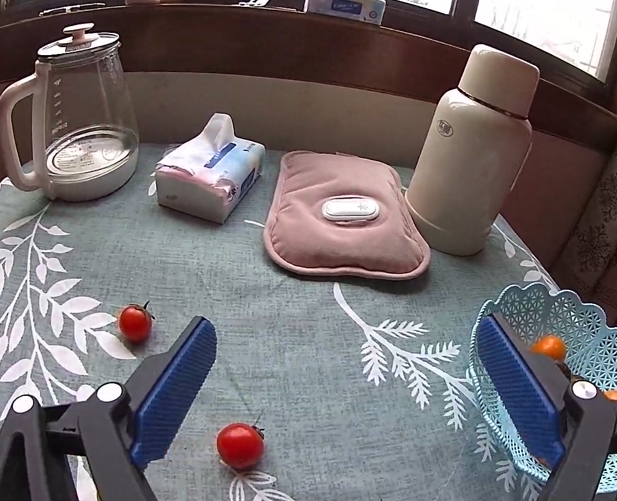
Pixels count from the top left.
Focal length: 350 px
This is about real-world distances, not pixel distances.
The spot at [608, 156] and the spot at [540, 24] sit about 40.7 centimetres from each other.
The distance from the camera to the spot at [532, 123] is 60.1 centimetres.
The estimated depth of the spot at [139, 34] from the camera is 44.8 centimetres.
